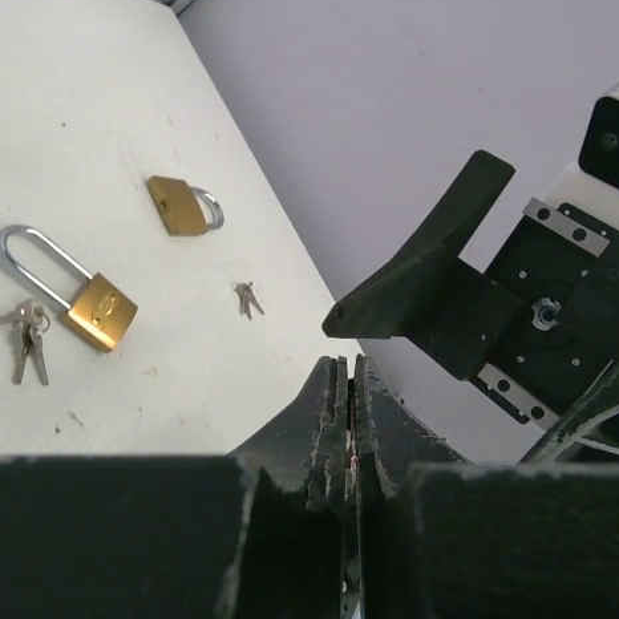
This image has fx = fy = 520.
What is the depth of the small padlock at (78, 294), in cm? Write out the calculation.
Physical size ≈ 11.5 cm
Edges: (4, 229), (123, 333)
Size in pixels = √((123 − 4)² + (333 − 229)²) = 158 px
Depth = focal length × physical size ÷ size in pixels = 520 × 11.5 ÷ 158 = 37.8 cm
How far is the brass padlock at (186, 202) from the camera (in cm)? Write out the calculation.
Physical size ≈ 6.7 cm
Edges: (177, 179), (200, 234)
Size in pixels = √((200 − 177)² + (234 − 179)²) = 60 px
Depth = focal length × physical size ÷ size in pixels = 520 × 6.7 ÷ 60 = 58.1 cm
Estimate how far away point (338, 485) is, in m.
0.077
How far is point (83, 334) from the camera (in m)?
0.400
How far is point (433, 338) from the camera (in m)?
0.265
